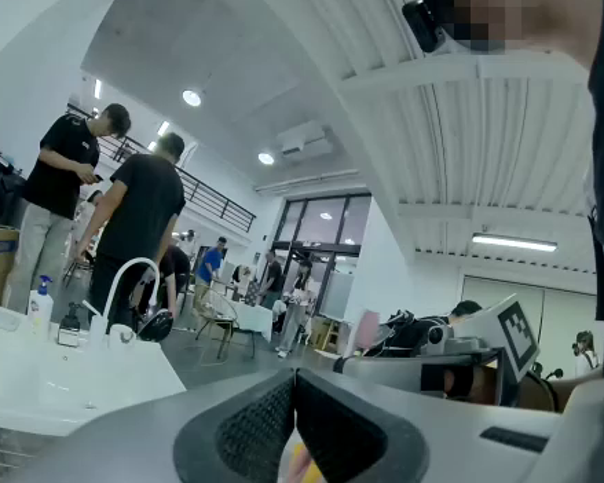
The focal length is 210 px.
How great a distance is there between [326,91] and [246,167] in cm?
649.8

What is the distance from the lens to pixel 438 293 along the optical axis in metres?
3.67

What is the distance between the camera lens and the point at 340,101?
1482 millimetres

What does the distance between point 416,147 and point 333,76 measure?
3.551ft

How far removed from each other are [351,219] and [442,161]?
3997 mm

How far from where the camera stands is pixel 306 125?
17.046 ft

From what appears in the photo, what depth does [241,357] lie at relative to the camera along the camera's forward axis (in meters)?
2.21

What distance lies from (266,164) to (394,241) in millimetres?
4841

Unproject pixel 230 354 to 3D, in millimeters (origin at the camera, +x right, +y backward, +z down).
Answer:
(-850, -2167, 1339)

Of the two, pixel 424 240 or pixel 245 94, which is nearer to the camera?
pixel 424 240

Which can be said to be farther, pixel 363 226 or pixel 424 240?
pixel 363 226

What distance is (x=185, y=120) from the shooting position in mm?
5633

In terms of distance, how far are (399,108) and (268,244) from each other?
6.00m

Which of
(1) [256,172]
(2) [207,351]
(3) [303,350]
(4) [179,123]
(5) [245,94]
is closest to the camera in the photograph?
(2) [207,351]

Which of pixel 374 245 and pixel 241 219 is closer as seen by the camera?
pixel 374 245

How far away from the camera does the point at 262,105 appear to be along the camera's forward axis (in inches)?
191.93

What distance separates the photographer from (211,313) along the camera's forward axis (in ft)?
6.00

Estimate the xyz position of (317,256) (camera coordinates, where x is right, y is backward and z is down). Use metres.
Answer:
(0.443, -6.030, 0.439)

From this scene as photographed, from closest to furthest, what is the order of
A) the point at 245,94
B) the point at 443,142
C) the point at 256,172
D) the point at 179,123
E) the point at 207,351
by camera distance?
1. the point at 443,142
2. the point at 207,351
3. the point at 245,94
4. the point at 179,123
5. the point at 256,172

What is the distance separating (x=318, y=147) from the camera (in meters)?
5.76

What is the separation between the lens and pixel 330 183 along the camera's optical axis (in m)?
6.35

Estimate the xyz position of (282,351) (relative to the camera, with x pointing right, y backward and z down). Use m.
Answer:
(-0.285, -2.891, 1.681)

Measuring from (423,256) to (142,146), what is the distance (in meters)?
8.01
